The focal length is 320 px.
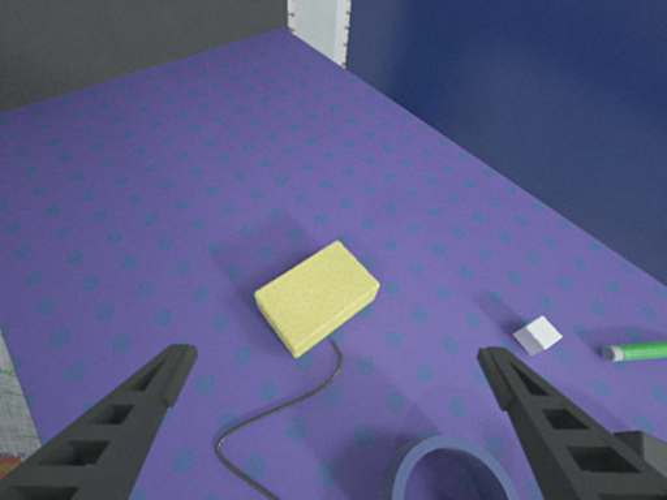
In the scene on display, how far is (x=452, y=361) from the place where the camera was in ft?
1.065

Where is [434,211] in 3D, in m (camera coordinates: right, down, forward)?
(0.134, -0.051, 0.431)

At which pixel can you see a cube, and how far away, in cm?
[537, 335], 31.9 cm

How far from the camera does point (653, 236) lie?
1.808 feet

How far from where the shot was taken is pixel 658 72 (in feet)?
1.462

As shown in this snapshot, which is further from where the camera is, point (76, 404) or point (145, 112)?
point (145, 112)

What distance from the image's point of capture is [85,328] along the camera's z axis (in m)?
0.318

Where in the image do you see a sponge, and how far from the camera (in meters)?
(315, 297), 0.309 meters

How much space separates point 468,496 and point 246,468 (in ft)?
0.600

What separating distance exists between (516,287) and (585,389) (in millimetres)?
116

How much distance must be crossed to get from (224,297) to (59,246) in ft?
0.659

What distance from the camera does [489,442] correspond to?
11.34 inches

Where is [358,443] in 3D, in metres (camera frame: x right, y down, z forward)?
(0.022, 0.167, 0.281)

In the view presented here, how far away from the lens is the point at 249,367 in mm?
308

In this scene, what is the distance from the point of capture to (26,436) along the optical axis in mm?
612

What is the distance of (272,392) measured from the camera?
0.298m

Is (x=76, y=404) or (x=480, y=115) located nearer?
(x=76, y=404)

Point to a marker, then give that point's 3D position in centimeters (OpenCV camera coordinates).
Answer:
[635, 350], at (30.4, 10.2, 32.8)

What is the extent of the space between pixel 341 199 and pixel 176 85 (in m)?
0.363

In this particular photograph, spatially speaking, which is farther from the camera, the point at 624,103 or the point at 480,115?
the point at 480,115
